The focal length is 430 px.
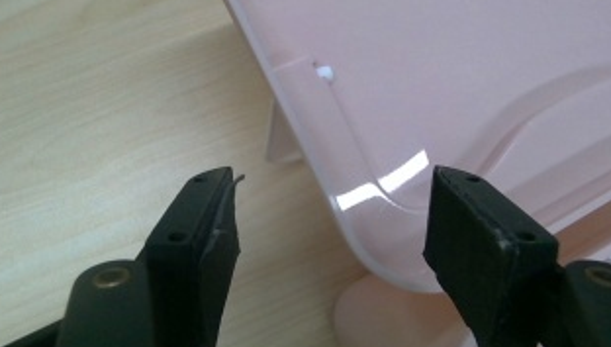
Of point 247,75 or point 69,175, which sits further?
point 247,75

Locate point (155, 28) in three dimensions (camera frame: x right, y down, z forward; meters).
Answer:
(-0.083, -0.080, 0.231)

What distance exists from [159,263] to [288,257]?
0.17m

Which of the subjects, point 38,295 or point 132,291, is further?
point 38,295

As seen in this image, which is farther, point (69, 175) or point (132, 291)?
point (69, 175)

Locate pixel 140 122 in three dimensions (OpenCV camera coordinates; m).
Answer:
(-0.088, -0.027, 0.222)

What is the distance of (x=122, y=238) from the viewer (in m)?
0.21

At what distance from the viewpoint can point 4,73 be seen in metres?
0.21

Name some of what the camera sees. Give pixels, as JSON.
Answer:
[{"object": "lid", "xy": [486, 65]}]

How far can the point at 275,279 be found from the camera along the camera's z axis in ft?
0.75

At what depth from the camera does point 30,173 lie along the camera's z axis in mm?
207

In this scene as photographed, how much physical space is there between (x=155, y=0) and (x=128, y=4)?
1.5cm

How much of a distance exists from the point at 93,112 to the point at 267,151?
0.09 meters

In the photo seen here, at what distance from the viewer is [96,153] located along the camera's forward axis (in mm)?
216

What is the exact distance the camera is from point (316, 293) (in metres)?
0.23

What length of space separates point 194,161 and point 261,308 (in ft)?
0.28

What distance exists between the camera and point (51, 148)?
21.1 centimetres

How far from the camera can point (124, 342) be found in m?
0.05
